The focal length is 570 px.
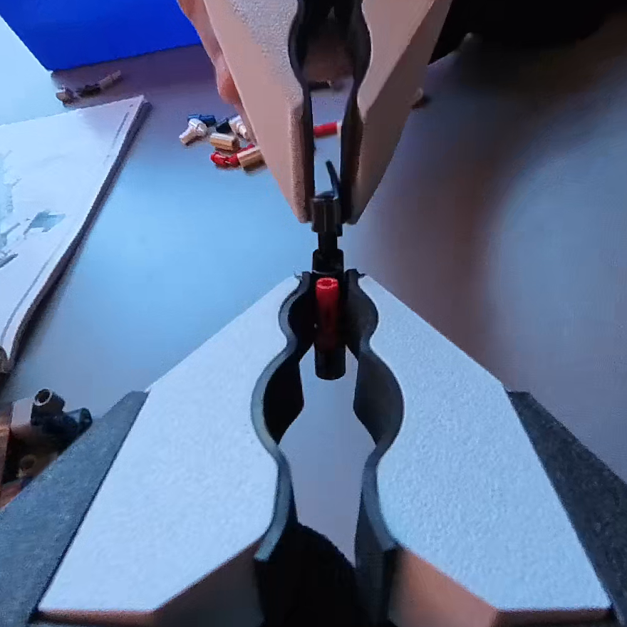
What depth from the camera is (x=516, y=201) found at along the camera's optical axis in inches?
9.25

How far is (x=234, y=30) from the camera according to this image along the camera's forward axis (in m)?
0.143

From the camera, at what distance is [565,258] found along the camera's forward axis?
21.1 cm

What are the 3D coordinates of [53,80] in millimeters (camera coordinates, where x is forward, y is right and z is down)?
(436, -188, -168)

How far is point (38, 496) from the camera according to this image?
77 mm

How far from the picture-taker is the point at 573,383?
18.0 cm

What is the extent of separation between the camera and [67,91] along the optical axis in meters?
0.402

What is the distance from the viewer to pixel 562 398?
0.178 metres

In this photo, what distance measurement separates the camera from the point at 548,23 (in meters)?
0.290

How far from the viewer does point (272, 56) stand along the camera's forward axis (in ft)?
0.456
